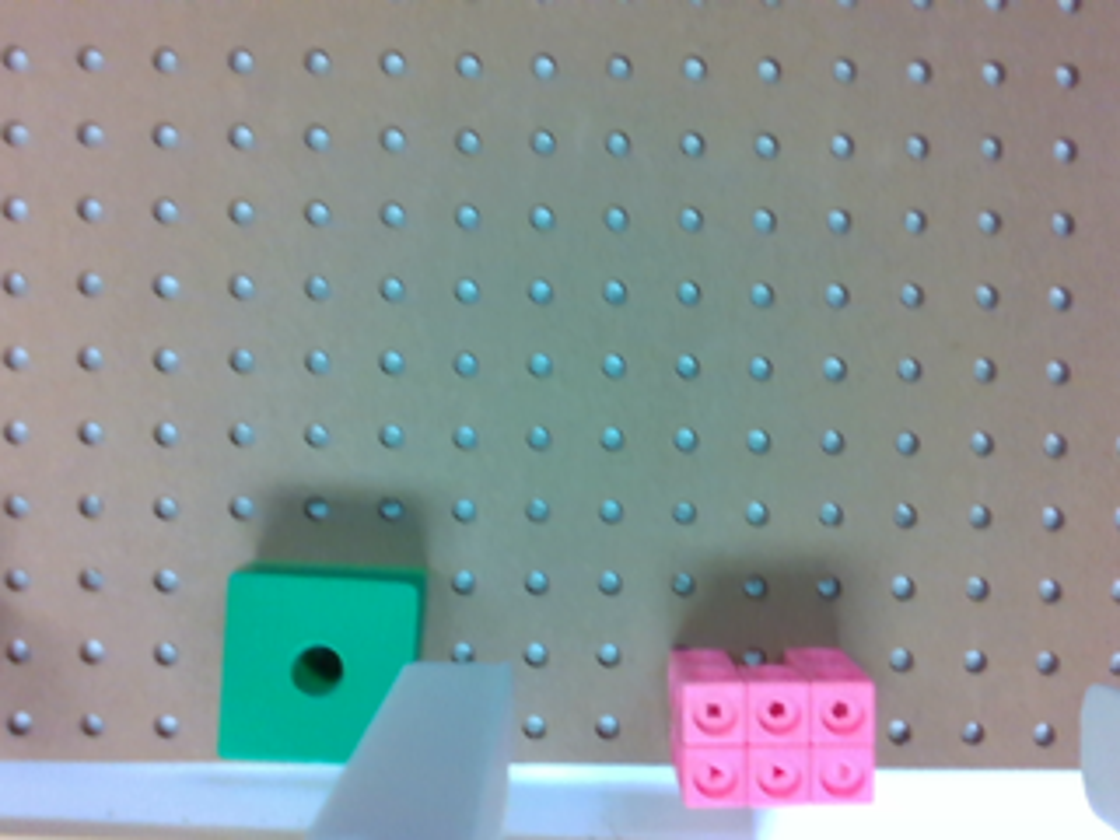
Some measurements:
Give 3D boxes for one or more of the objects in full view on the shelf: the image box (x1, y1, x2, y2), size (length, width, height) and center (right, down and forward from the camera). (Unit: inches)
- pink plastic block: [668, 658, 746, 746]; [0.8, 0.8, 1.6]; [1.8, 3.5, 13.9] in
- pink plastic block: [738, 665, 808, 746]; [0.8, 0.7, 1.6]; [2.6, 3.5, 13.9] in
- pink plastic block: [784, 648, 875, 746]; [0.8, 0.8, 1.6]; [3.4, 3.4, 13.9] in
- green cube: [217, 564, 424, 763]; [2.5, 2.4, 1.2]; [-3.0, 3.1, 14.0] in

